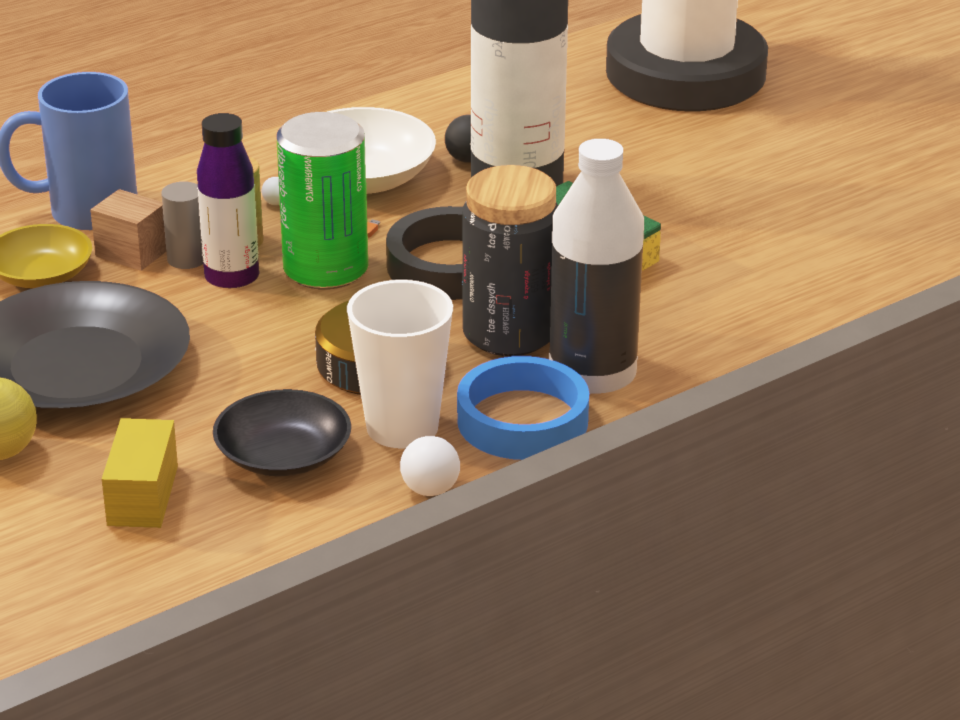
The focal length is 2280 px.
**Guess how far the can near column 323, row 199 is from the lens.**
1.69m

**The bottle near column 227, row 204: how long?**
0.14m

**Verify: width of the bottle near column 227, row 204 > 0.1m? Answer yes or no.**
no

